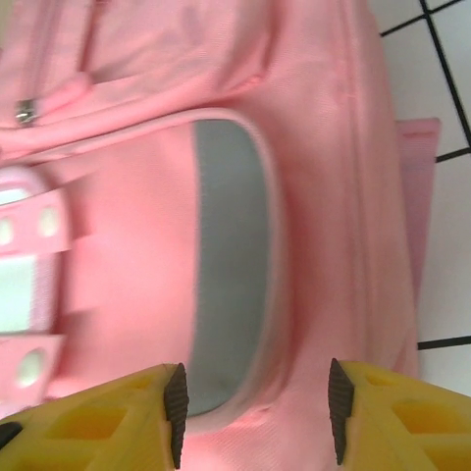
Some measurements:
Give me the side offset to the metal zip slider at x=26, y=107, measured from the fingertips. No need to be exact. Tell me briefly.
Approximately 11 cm left.
How far forward must the end effector still travel before its fingertips come level with the metal zip slider at x=26, y=107? No need to be exact. Tell me briefly.
About 13 cm.
